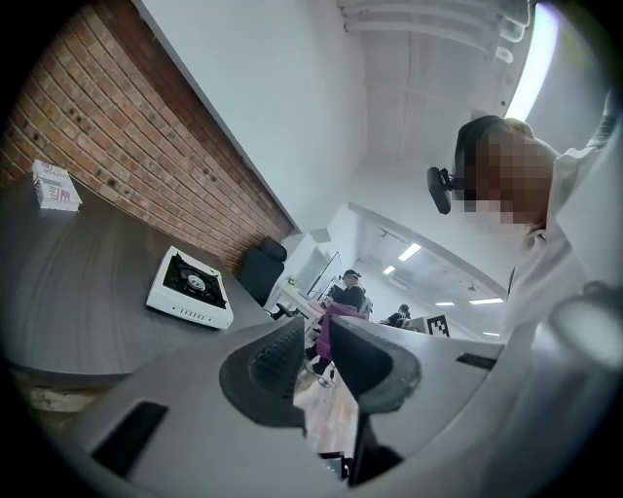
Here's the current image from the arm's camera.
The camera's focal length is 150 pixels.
### I need to know which of pixel (351, 235) and pixel (201, 305) is farther from the camera.
Of pixel (351, 235) and pixel (201, 305), the one sitting further away is pixel (351, 235).

### Would you say the stove at (190, 289) sits under 200 mm away from the camera?
No.

### From the camera's point of view, which is nearer: pixel (212, 124) or pixel (349, 197)?
Measured from the camera, the closer of pixel (212, 124) and pixel (349, 197) is pixel (212, 124).

### I want to know how far pixel (259, 132) is from the camera.
Seen from the camera, pixel (259, 132) lies at a depth of 724 mm.

### Checking: how far is pixel (191, 255) from my camera right now?
In camera coordinates, pixel (191, 255) has a depth of 727 mm.

